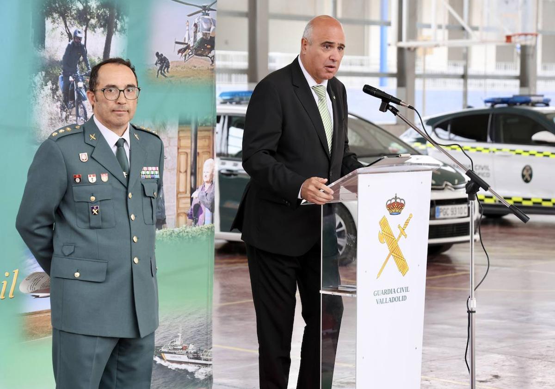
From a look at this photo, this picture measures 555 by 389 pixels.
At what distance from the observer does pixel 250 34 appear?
28.7 meters

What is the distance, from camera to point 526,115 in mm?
18116

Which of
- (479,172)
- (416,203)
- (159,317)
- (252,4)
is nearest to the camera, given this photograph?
(416,203)

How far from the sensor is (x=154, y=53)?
20.9ft

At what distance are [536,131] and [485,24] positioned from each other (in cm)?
1193

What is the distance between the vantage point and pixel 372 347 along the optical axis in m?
5.18

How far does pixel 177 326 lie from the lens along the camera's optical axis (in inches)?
262

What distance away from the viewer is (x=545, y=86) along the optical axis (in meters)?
37.4

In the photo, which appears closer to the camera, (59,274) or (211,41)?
(59,274)

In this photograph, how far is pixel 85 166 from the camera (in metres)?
4.39

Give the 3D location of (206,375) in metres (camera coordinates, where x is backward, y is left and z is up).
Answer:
(-6.83, 0.34, -0.87)

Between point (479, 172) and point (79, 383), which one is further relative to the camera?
point (479, 172)

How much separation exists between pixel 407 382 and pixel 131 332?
138cm

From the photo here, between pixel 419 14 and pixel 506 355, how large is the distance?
25.2 meters

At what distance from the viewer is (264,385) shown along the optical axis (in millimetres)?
5965

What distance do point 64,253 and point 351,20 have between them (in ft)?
91.9

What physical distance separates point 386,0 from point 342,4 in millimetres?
1569

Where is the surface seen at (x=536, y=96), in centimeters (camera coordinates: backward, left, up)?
(-1910, -348, 132)

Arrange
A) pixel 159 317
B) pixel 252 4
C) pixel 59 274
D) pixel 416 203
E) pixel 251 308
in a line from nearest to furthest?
pixel 59 274
pixel 416 203
pixel 159 317
pixel 251 308
pixel 252 4

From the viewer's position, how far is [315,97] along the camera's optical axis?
592 centimetres

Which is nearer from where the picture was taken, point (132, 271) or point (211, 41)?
point (132, 271)

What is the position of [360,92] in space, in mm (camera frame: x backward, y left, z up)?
(-31643, -1841, 2274)

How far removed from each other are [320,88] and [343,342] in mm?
1093
